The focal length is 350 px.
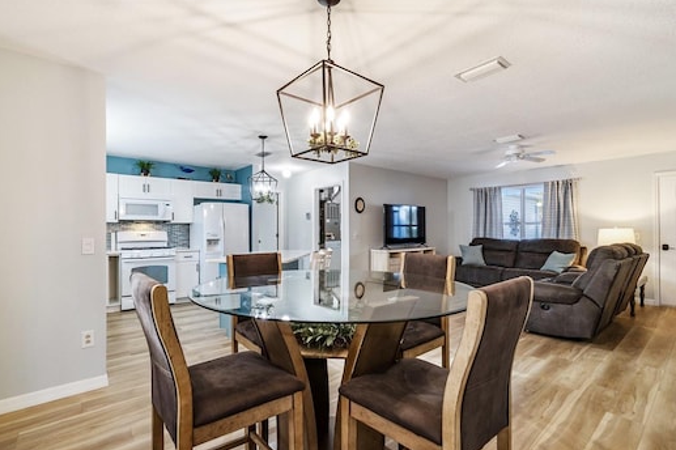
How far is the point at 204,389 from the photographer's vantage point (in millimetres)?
1242

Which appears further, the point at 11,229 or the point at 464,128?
the point at 464,128

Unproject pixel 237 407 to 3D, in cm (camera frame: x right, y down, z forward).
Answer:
(-36, 64, 120)

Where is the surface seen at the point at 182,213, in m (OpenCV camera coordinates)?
(-2.69, -0.19, 5.93)

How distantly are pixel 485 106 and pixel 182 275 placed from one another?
5023 millimetres

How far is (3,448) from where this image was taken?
5.99ft

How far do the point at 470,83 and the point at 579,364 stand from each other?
260 centimetres

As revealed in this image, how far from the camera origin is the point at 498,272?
5952mm

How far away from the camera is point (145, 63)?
2.46 m

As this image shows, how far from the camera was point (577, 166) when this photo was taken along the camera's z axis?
6.24 m

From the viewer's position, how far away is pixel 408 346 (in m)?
1.83

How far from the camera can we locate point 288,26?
205 cm

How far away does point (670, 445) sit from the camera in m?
1.91

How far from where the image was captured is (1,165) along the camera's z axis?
2.23 metres

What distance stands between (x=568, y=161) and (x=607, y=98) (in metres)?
3.22

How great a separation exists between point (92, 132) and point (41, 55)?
0.55 meters

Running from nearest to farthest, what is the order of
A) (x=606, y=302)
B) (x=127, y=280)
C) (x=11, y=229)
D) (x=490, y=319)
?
(x=490, y=319) < (x=11, y=229) < (x=606, y=302) < (x=127, y=280)

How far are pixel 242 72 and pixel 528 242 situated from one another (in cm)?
572

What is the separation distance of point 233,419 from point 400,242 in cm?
573

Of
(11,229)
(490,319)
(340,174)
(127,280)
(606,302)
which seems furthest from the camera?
(340,174)

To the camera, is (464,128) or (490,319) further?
(464,128)

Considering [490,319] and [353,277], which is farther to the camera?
[353,277]

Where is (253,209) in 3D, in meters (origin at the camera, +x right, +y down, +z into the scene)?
(-1.65, -0.29, 6.69)
